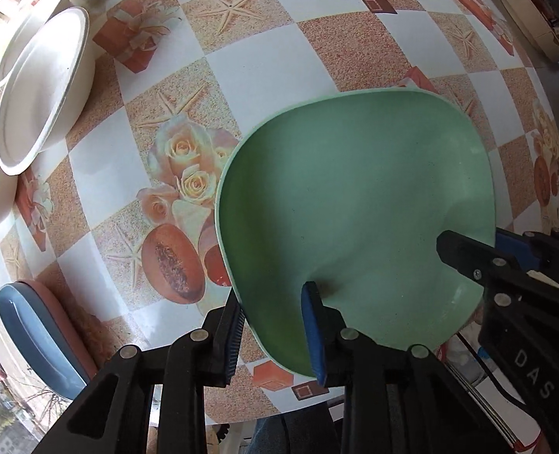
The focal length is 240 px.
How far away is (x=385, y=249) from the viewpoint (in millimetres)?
116

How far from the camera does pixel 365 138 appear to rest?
97mm

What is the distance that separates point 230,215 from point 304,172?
0.037 metres

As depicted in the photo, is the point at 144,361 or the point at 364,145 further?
the point at 364,145

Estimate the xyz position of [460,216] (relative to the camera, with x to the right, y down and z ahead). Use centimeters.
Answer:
(10.5, -0.6, 11.0)

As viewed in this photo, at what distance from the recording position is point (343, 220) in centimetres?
11.2

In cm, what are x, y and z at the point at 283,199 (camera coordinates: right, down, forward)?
(0.2, -1.2, 10.7)

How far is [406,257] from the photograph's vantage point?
117 millimetres

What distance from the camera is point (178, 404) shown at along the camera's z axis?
0.043m

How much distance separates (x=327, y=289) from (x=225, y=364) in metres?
0.071

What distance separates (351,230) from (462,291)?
0.087 m

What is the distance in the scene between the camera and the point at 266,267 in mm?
114

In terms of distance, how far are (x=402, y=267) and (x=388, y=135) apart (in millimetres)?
70

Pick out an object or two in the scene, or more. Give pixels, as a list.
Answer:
- blue plate (34, 330)
- white bowls (42, 97)

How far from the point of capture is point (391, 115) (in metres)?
0.089

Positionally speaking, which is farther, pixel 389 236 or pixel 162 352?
pixel 389 236

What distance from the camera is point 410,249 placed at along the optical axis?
0.116 meters
